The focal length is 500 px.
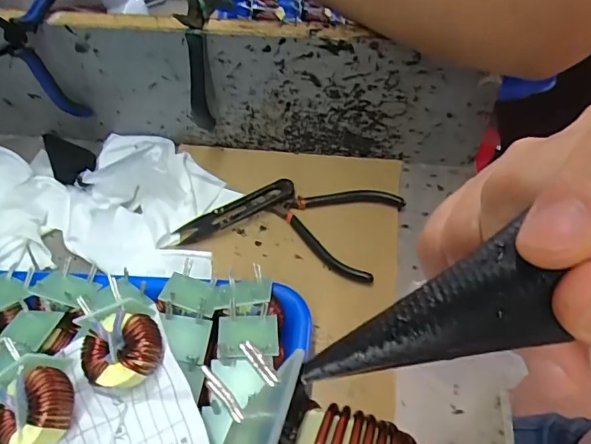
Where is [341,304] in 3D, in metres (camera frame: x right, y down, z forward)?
(0.033, 0.060, 0.359)

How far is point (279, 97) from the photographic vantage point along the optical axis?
0.410 meters

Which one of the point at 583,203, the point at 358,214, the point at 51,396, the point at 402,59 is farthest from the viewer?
the point at 358,214

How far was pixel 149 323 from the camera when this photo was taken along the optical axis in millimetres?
273

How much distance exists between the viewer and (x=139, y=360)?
258 millimetres

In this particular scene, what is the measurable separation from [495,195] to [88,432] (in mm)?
240

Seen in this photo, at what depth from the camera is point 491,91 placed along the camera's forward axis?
376 millimetres

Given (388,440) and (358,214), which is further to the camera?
(358,214)

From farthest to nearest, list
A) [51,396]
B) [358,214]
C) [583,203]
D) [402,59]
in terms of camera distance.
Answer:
[358,214] > [402,59] > [51,396] > [583,203]

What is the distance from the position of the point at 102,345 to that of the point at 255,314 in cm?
9.1

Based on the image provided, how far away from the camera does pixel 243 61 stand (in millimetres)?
387

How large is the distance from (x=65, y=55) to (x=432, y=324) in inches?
15.83

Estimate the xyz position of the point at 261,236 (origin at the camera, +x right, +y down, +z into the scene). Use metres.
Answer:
(-0.028, 0.012, 0.401)

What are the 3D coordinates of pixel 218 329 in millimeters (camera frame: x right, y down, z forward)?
(-47, 66, 305)

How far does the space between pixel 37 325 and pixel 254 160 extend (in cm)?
22.9

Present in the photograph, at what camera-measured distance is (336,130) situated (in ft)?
1.417

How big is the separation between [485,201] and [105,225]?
13.70 inches

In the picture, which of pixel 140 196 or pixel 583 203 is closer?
pixel 583 203

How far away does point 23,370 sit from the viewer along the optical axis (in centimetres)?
25.1

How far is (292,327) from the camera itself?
31.7 centimetres

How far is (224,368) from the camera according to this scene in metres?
0.287

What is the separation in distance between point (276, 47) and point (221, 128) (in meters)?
0.103

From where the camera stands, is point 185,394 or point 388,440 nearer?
point 388,440
